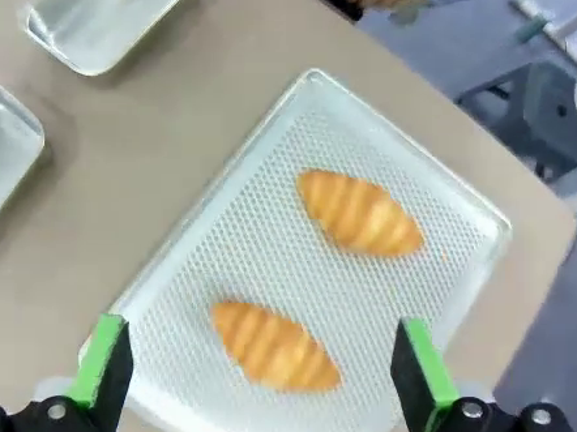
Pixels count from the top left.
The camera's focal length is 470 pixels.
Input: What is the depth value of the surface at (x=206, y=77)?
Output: 0.492 m
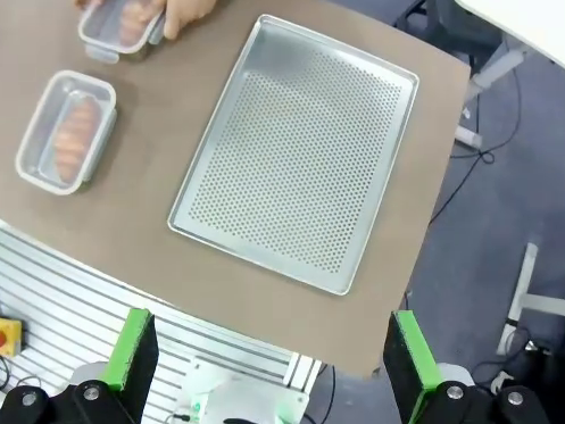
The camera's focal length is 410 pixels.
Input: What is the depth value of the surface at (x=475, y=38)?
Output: 1.225 m
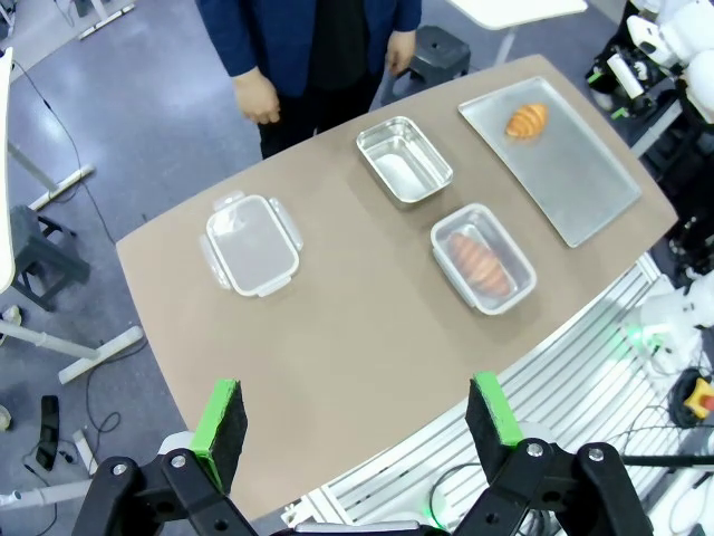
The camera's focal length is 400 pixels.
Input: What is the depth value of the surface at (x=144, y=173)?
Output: 1.824 m
